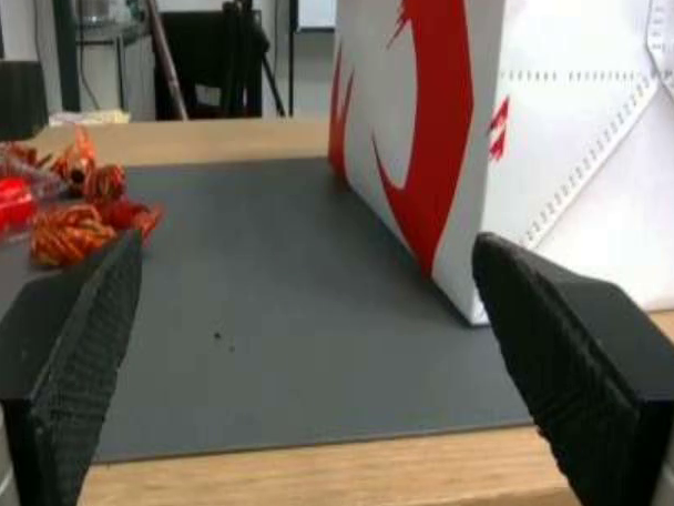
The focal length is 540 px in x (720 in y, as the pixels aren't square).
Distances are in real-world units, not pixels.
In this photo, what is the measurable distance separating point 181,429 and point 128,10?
2.51 m

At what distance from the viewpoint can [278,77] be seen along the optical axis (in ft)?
8.64

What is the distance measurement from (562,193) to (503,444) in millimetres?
118

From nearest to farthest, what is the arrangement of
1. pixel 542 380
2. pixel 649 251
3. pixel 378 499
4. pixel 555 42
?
pixel 542 380 → pixel 378 499 → pixel 555 42 → pixel 649 251

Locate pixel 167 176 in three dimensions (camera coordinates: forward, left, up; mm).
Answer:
(528, 172, 57)

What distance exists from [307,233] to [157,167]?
23.7cm

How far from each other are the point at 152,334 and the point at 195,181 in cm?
25.8

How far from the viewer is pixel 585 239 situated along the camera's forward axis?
30.6 centimetres

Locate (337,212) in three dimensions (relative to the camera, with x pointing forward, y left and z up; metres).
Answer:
(0.447, 0.001, 0.024)

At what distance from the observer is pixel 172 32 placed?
2.51m

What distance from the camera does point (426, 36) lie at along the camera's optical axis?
316mm

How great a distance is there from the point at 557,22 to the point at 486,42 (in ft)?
0.11

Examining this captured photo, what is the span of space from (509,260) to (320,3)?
2.65 meters

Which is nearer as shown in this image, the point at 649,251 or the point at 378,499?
the point at 378,499

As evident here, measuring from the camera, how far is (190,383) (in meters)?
0.24

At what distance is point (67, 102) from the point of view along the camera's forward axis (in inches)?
51.93

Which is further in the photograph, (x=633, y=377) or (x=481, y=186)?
(x=481, y=186)

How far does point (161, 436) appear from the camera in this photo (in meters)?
0.21

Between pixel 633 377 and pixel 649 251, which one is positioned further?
pixel 649 251

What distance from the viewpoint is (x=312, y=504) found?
188 mm

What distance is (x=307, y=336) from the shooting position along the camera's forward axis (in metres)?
0.28

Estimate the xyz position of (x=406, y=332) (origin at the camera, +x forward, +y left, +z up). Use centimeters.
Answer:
(29.0, -3.5, -3.1)

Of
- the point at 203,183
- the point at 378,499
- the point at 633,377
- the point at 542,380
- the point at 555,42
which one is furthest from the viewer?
the point at 203,183
